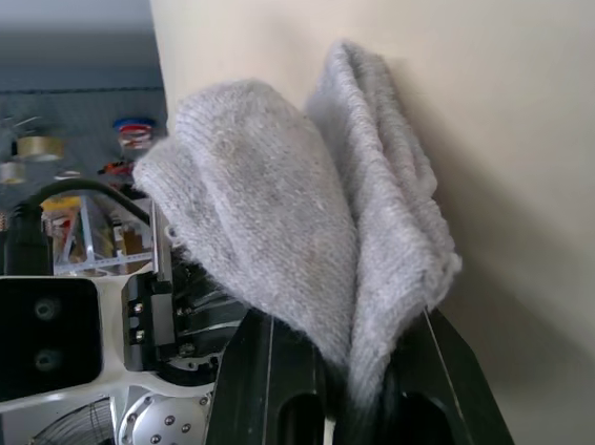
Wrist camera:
### How far from the camera would you say point column 202, row 399 is?
[A] 35 centimeters
[B] 22 centimeters
[C] 56 centimeters
B

### What is the depth value of point column 440, row 76?
[A] 2 centimeters
[B] 4 centimeters
[C] 8 centimeters
[D] 16 centimeters
C

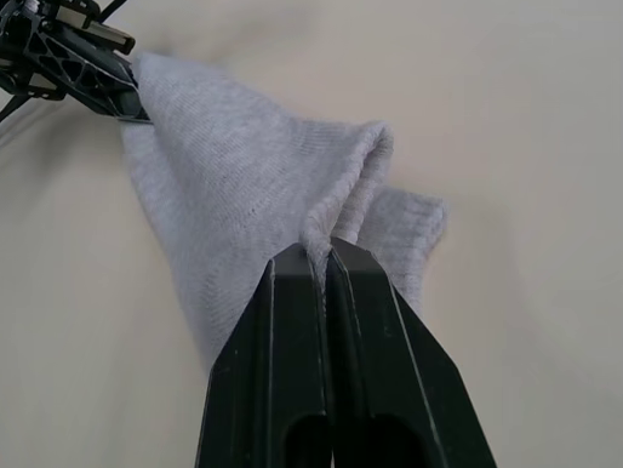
### How far from the camera would you say point column 26, row 173 is?
[A] 13 centimeters
[B] 6 centimeters
[C] 29 centimeters
C

### What is the depth value of point column 96, row 433?
[A] 15 centimeters
[B] 29 centimeters
A

